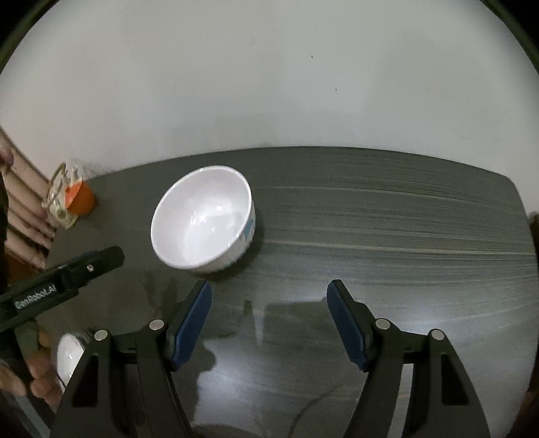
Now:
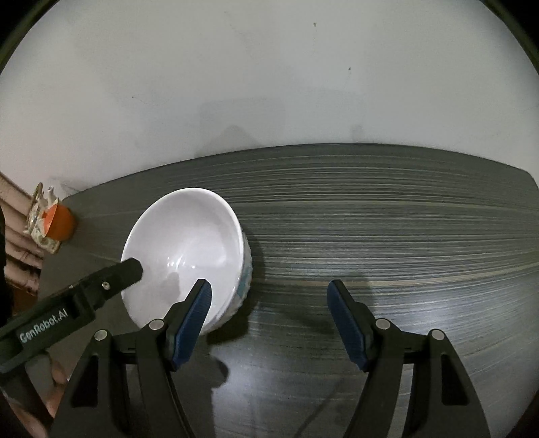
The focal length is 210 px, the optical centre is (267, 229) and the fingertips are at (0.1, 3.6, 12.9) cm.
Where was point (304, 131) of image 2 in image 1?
[307, 135]
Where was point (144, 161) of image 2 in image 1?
[164, 152]
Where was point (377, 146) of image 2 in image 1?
[369, 149]
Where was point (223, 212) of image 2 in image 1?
[240, 189]
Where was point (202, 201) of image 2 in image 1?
[221, 177]
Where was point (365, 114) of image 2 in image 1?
[358, 123]
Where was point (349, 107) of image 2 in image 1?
[344, 118]
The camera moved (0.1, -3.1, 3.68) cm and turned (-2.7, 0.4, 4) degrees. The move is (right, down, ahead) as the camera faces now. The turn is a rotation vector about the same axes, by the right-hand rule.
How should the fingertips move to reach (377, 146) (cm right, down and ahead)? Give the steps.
In image 1: (369, 149)
Lens distortion: too large to triangulate
Depth by eye ≈ 18.3 cm
Right of the camera ≈ 11.4 cm
Down from the camera ≈ -8.7 cm
From the fingertips = (right, down, depth) − fingertips = (11.4, -8.7, 18.3) − (0.1, 3.6, 12.9) = (11.3, -12.3, 5.4) cm
Between the fingers? no
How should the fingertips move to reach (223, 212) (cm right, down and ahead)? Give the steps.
In image 1: (240, 189)
Lens distortion: small
With the camera's turn undone = (240, 189) rotated by (2.7, -0.4, -4) degrees = (235, 181)
Parallax in y = 181 − 212 = -31 px
Pixels from centre = 181 − 229 = -48 px
Depth = (focal length × move down − pixels from centre × move ahead) / parallax = (210 × (-3.1) − (-48) × 3.68) / (-31) = (-651 − (-176.64)) / (-31) = -474.36 / (-31) = 15.3 cm
Right of the camera = (x − centre x) × depth / focal length = (223 − 267) × 15.3 / 210 = -3.2 cm
Down from the camera = (y − centre y) × depth / focal length = (212 − 229) × 15.3 / 210 = -1.2 cm
From the fingertips = (right, down, depth) − fingertips = (-3.2, -1.2, 15.3) − (0.1, 3.6, 12.9) = (-3.3, -4.8, 2.4) cm
Between the fingers? no
